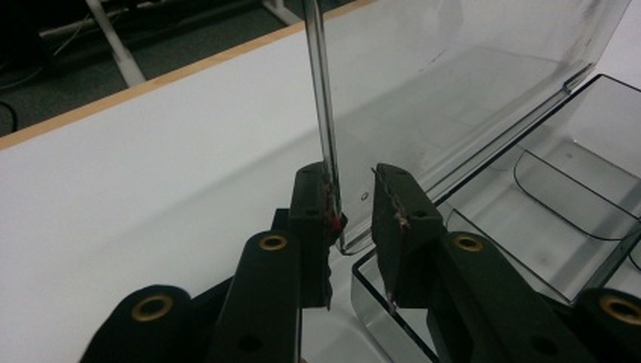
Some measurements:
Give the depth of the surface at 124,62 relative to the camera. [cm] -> 136.3 cm
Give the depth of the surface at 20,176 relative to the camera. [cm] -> 20.5 cm
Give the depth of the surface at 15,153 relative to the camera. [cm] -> 21.7 cm
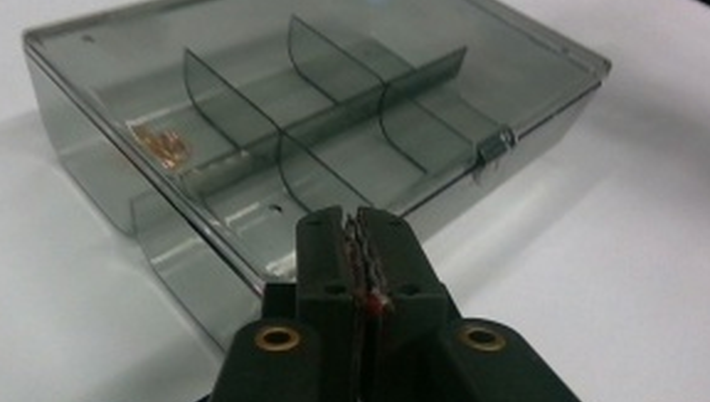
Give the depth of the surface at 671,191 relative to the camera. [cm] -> 27.2 cm
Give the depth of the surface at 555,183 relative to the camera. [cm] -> 25.4 cm
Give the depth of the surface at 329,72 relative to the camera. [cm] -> 25.0 cm
